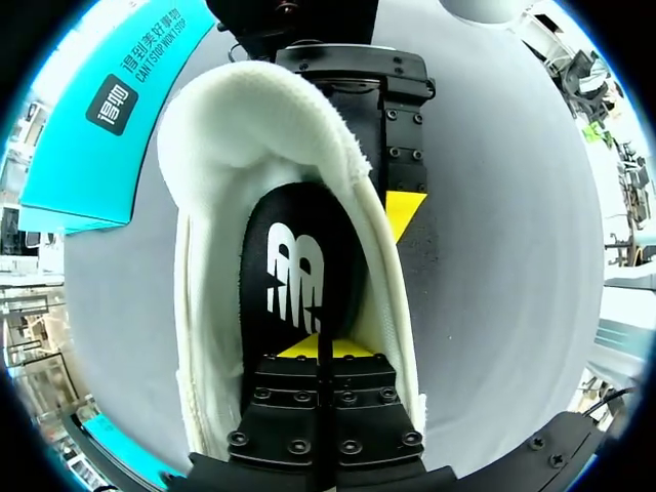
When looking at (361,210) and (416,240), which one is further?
(416,240)

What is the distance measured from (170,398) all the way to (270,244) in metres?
0.210

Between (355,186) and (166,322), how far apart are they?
7.45 inches

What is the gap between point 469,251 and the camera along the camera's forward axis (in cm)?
13.3

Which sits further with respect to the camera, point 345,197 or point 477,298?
point 477,298

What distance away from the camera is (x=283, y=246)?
117 mm

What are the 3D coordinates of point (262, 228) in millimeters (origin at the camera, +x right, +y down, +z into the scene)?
(-35, -13, 117)

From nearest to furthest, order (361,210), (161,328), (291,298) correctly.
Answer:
(361,210) → (291,298) → (161,328)

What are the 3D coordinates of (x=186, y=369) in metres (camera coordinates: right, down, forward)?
(-0.060, 0.051, 0.069)

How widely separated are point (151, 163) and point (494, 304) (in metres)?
0.339

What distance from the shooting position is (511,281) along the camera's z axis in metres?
0.130

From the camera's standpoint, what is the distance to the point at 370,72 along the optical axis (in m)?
0.074

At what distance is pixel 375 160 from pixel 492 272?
0.405 feet

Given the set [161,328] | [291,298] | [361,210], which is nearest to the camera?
[361,210]

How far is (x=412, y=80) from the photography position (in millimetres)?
74

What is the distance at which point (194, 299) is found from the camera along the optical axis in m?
0.076

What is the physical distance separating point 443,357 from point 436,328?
0.027 metres

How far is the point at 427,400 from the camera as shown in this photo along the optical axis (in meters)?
0.131

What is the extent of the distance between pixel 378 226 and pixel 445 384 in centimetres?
15.3

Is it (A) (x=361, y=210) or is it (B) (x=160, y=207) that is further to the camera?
(B) (x=160, y=207)

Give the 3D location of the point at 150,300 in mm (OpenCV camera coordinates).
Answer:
(-163, 46, 148)

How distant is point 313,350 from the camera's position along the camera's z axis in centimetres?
9.3

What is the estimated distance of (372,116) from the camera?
140mm
